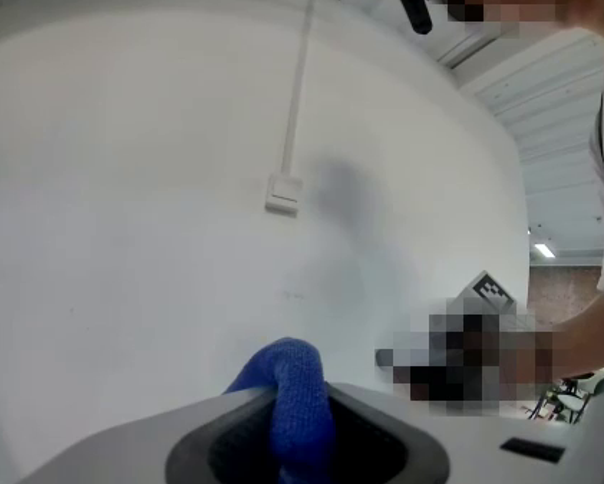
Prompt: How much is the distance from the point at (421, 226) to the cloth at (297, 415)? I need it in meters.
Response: 0.837

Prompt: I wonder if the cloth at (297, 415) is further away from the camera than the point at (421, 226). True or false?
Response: false

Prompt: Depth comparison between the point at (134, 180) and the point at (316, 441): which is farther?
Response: point at (134, 180)

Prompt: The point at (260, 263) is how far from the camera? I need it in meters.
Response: 0.540

